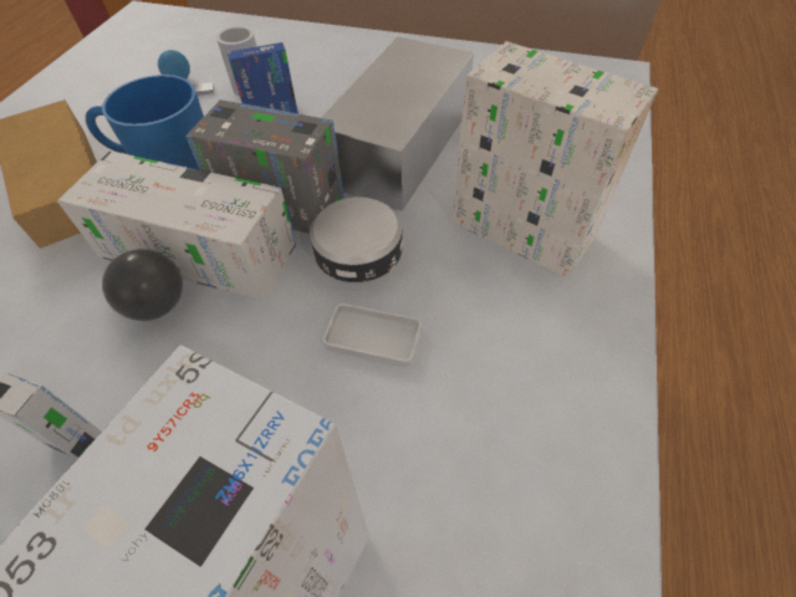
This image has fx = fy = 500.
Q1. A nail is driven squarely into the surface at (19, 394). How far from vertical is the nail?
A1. 0 degrees

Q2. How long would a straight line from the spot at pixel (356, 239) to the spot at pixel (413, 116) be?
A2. 5.6 in

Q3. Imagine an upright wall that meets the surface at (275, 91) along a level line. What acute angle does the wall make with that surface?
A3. 0 degrees

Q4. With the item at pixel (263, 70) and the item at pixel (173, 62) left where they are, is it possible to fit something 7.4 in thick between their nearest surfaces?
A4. nope

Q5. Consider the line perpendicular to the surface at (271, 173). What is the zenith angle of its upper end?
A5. 90 degrees

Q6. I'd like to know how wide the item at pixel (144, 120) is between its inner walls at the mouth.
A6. 3.4 in

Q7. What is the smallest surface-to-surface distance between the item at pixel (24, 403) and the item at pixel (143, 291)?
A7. 3.3 in

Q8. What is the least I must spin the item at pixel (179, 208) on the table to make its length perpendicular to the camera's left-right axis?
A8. 71 degrees

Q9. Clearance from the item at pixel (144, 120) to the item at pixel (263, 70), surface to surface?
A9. 2.1 in

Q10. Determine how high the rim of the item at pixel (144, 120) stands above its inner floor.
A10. 3.0 in

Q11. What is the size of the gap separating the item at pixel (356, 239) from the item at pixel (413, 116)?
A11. 1.0 in

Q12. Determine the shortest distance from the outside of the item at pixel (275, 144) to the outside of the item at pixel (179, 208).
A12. 0.7 in

